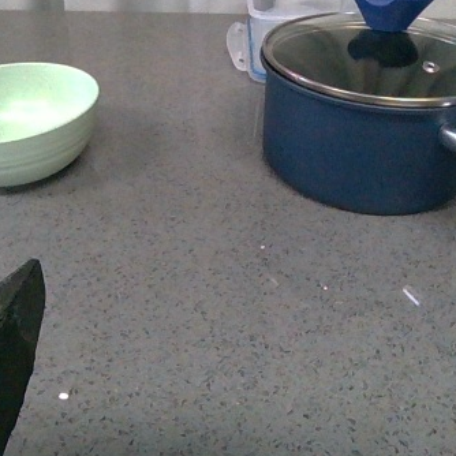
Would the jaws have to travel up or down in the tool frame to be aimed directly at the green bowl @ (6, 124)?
Down

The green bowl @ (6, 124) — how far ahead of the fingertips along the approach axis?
12.9 in

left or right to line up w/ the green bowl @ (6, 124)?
Left

